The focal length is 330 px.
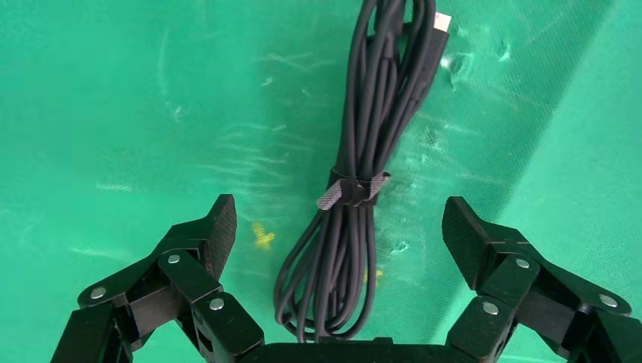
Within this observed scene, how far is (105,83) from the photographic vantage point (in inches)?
6.35

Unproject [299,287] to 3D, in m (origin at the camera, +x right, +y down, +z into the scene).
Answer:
(-0.012, 0.058, 0.178)

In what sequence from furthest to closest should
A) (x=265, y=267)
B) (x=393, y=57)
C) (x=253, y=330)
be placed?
(x=265, y=267)
(x=393, y=57)
(x=253, y=330)

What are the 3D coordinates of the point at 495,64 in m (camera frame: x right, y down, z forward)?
(0.080, -0.054, 0.151)

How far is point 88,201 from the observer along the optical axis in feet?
0.581

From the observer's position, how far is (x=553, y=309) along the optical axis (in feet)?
0.320

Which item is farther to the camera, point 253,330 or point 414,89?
point 414,89

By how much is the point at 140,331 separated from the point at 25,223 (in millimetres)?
138

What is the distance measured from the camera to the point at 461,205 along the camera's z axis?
14.1 centimetres

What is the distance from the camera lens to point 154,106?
163mm

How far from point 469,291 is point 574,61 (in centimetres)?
12.4

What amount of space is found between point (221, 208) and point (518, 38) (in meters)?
0.151

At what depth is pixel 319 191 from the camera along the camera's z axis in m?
0.170

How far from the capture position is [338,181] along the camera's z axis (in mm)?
142

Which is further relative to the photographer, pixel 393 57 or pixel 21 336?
pixel 21 336

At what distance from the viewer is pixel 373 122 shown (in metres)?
0.138

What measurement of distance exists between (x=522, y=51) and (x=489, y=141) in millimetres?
42

